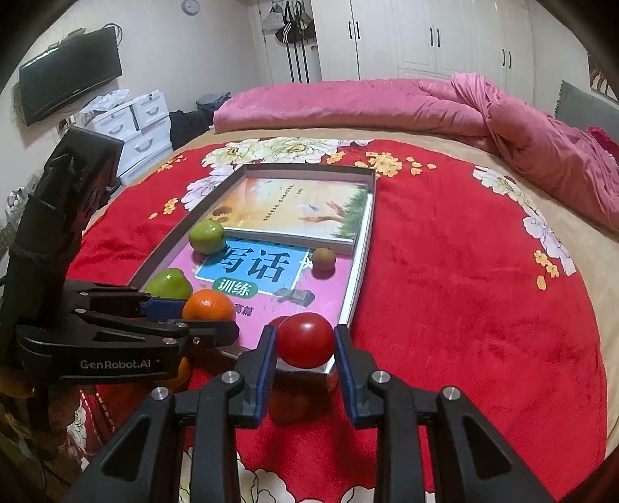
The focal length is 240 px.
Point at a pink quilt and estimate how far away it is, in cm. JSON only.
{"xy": [383, 102], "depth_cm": 54.2}
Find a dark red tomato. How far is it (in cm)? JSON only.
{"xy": [306, 341], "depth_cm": 10.7}
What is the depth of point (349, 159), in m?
0.393
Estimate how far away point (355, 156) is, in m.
0.400
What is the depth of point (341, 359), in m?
0.093
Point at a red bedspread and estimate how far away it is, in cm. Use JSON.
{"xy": [474, 299], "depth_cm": 18.3}
